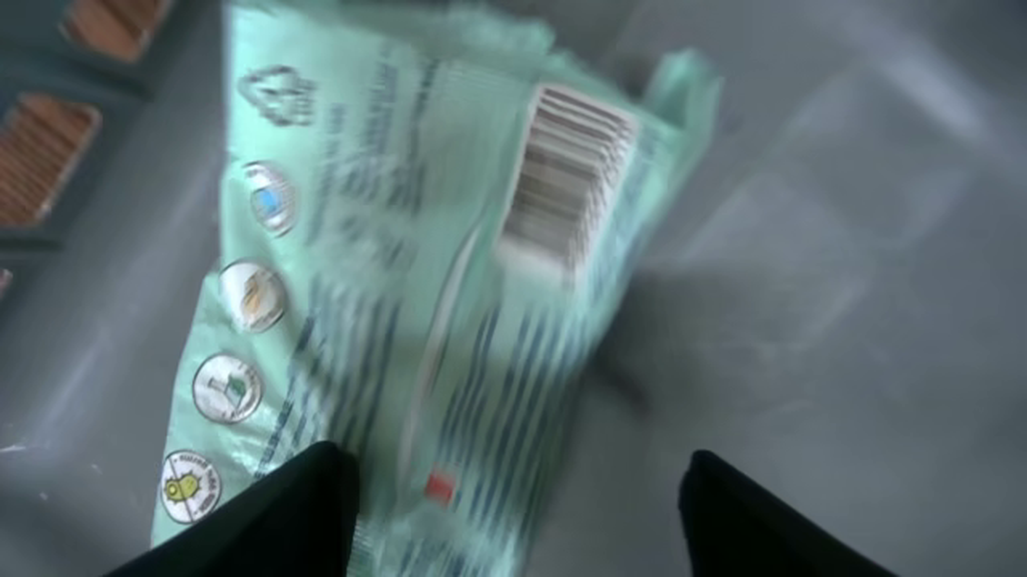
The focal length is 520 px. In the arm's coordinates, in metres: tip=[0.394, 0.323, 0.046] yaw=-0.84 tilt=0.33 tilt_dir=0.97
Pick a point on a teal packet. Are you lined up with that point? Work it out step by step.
Teal packet: pixel (454, 178)
Spot straight below the gripper: (519, 427)
Gap right in the image ≈ -0.009 m
Gap up in the image ≈ 0.053 m
Image right, in the arm's axes = (cos(yaw), sin(yaw)) = (cos(-0.84), sin(-0.84)) = (0.667, -0.745)
Image up, in the arm's axes = (-sin(yaw), cos(yaw)) = (0.745, 0.667)
Move = gap right · image right + gap up · image up = -0.009 · (0.667, -0.745) + 0.053 · (0.745, 0.667) = (0.033, 0.042) m
New position = tip + move = (0.394, 0.323) + (0.033, 0.042) = (0.427, 0.365) m
Length of the move = √(0.033² + 0.042²) = 0.053 m
Lined up (within 0.02 m)? 0.053 ≥ 0.02, so no
